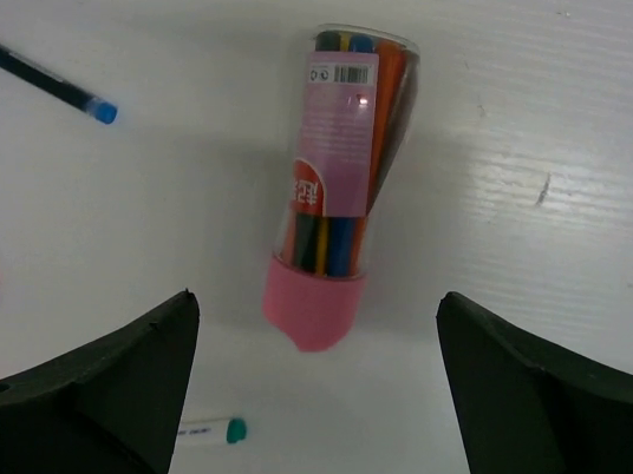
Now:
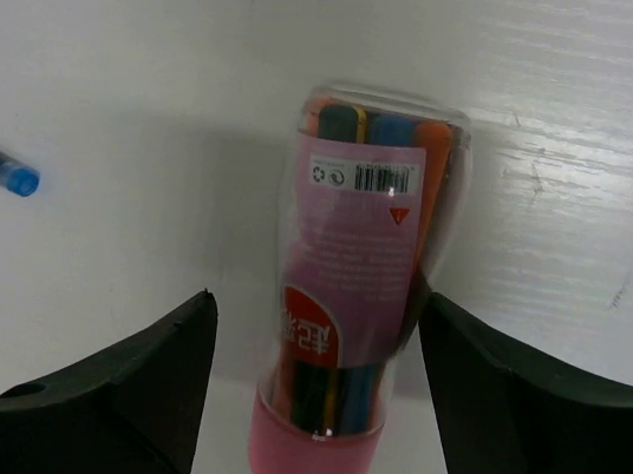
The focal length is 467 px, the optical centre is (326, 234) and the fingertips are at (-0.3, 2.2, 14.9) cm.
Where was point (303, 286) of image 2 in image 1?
[302, 155]
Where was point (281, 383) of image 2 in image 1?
[289, 236]
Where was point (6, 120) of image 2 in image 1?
[96, 68]
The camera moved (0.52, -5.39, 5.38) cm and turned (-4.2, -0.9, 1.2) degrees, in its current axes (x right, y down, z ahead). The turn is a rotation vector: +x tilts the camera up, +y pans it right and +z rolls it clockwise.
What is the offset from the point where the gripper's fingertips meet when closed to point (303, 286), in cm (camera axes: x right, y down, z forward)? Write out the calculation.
Same point in image 1: (302, 155)
Lens distortion: small
Corrected for the turn = (302, 155) rotated by (4.2, 0.9, -1.2) degrees = (307, 120)
Disparity in y = 120 - 286 = -166 px
Pixels from centre = 120 - 234 = -114 px
Depth = (focal length * move down - pixels from centre * move ahead) / disparity = (467 * (-5.39) - (-114) * 5.38) / (-166) = (-2517.13 - (-613.32)) / (-166) = -1903.81 / (-166) = 11.5 cm
Right of the camera = (x - centre x) * depth / focal length = (303 - 326) * 11.5 / 467 = -0.6 cm
Down from the camera = (y - centre y) * depth / focal length = (286 - 234) * 11.5 / 467 = 1.3 cm
From the fingertips = (right, down, depth) - fingertips = (-0.6, 1.3, 11.5) - (-0.3, 2.2, 14.9) = (-0.3, -0.9, -3.4) cm
Would the fingertips close on that exact spot? no
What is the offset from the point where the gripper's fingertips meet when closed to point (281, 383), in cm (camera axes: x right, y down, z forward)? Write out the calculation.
Same point in image 1: (289, 236)
Lens distortion: small
Corrected for the turn = (289, 236) rotated by (4.2, 0.9, -1.2) degrees = (296, 202)
Disparity in y = 202 - 383 = -181 px
Pixels from centre = 202 - 234 = -32 px
Depth = (focal length * move down - pixels from centre * move ahead) / disparity = (467 * (-5.39) - (-32) * 5.38) / (-181) = (-2517.13 - (-172.16)) / (-181) = -2344.97 / (-181) = 13.0 cm
Right of the camera = (x - centre x) * depth / focal length = (281 - 326) * 13.0 / 467 = -1.3 cm
Down from the camera = (y - centre y) * depth / focal length = (383 - 234) * 13.0 / 467 = 4.1 cm
From the fingertips = (right, down, depth) - fingertips = (-1.3, 4.1, 13.0) - (-0.3, 2.2, 14.9) = (-1.0, 1.9, -1.9) cm
Would the fingertips close on that exact spot? maybe
